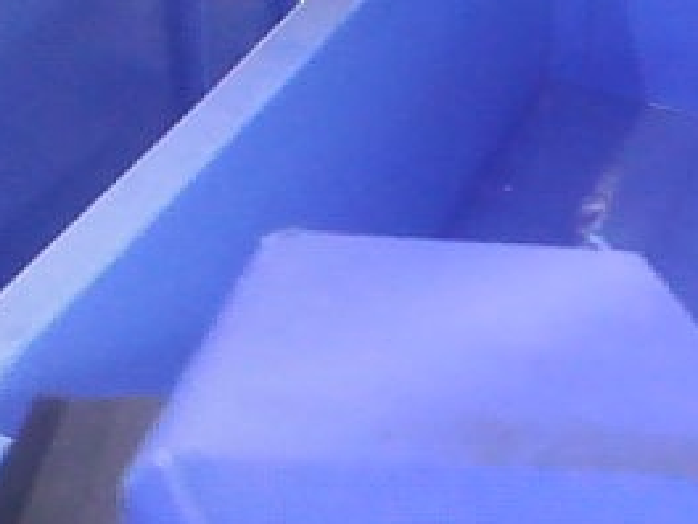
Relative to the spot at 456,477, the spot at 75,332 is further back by 25.7 centimeters.
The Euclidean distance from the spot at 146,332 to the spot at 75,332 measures 3.2 centimeters.
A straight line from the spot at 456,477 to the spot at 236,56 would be 60.2 centimeters long.
